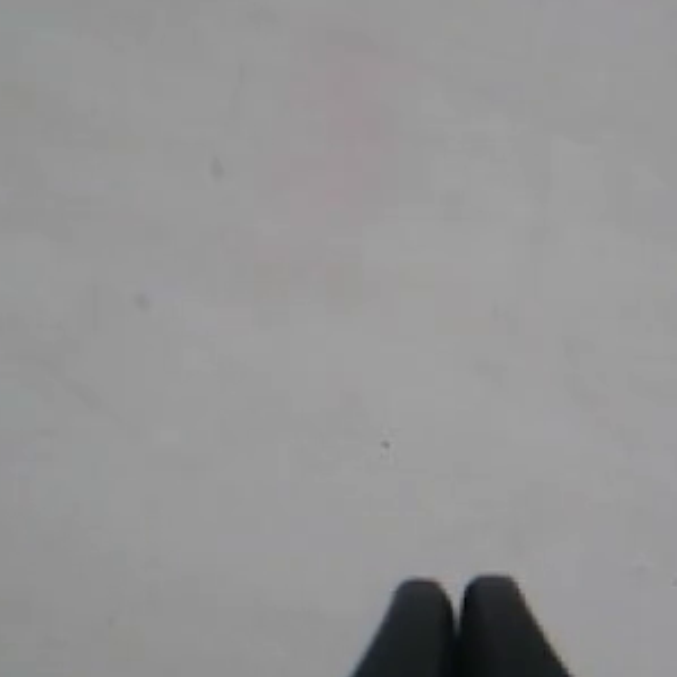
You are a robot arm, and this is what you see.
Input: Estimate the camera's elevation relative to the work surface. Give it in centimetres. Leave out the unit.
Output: 34.1
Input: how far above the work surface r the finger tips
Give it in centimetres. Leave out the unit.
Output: 22.0
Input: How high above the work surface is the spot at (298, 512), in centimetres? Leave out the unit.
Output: 0.0
